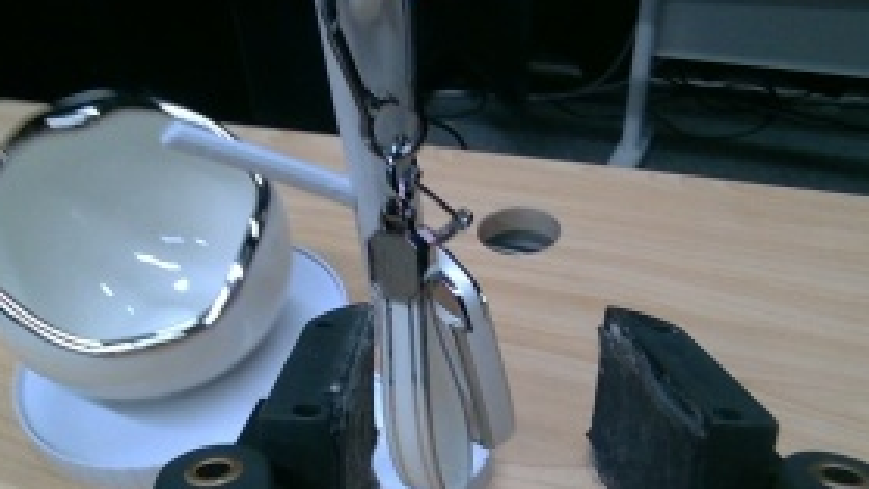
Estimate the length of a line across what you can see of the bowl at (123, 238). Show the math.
Actual size ≈ 13.0 cm
Edge pixels: (26, 122), (221, 372)
Apparent size = sqrt((221 - 26)^2 + (372 - 122)^2) = 317 px
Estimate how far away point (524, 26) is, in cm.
165.2
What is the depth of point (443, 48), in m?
1.911
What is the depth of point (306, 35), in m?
1.574
